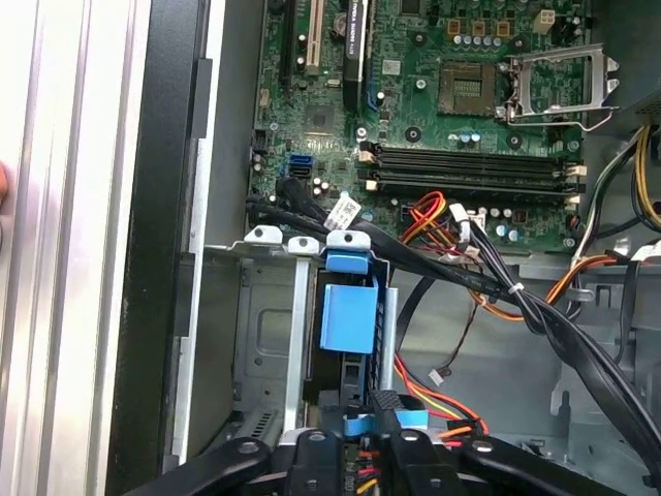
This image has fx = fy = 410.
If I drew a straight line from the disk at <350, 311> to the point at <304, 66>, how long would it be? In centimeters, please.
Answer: 22
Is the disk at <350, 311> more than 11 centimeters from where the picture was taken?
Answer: Yes
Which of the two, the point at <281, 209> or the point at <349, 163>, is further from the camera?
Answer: point at <349, 163>
